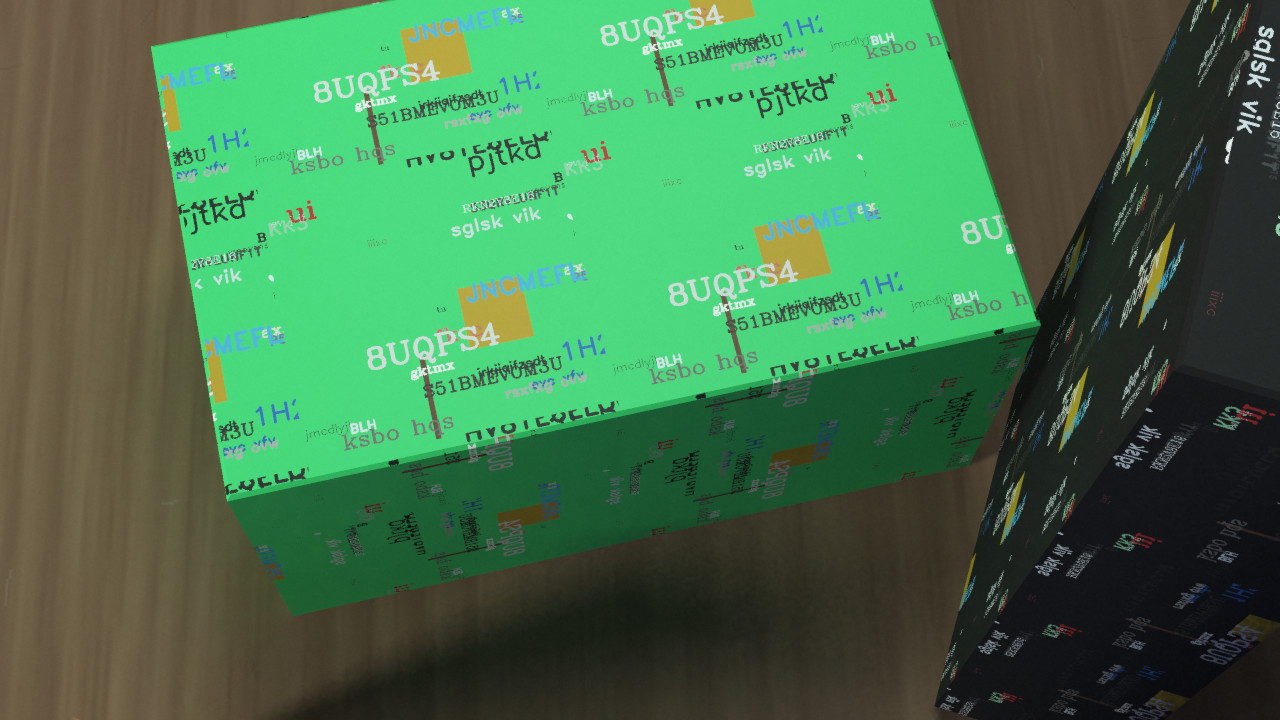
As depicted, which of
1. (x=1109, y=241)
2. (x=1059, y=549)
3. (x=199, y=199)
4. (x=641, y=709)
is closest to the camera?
(x=1059, y=549)

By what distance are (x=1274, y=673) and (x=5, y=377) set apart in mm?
287

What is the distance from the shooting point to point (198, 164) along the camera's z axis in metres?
0.382

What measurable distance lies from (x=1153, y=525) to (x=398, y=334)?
0.472 feet

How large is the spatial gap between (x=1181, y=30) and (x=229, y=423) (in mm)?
180

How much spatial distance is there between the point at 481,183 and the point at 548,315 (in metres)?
0.030

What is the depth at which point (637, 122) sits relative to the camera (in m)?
0.386

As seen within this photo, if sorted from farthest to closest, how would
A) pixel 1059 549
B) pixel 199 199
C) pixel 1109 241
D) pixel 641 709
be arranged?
pixel 641 709 > pixel 199 199 > pixel 1109 241 > pixel 1059 549

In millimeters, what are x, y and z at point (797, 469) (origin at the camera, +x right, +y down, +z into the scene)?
(33, 23, 420)

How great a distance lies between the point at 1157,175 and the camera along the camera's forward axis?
31.5 cm

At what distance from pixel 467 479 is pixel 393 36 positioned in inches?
3.48

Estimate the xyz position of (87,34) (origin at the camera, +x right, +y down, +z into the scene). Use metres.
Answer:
(-0.134, -0.079, 0.486)

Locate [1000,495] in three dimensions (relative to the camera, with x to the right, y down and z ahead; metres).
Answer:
(0.075, 0.028, 0.417)

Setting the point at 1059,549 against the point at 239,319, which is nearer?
the point at 1059,549

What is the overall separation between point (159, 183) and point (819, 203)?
0.173m

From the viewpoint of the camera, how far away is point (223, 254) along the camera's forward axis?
0.375 meters

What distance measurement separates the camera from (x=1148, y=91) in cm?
36.2

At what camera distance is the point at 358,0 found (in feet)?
1.610

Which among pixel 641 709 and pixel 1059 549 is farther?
pixel 641 709

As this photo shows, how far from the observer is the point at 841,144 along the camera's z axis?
0.385 m

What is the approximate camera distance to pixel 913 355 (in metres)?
0.371

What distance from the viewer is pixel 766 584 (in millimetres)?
438
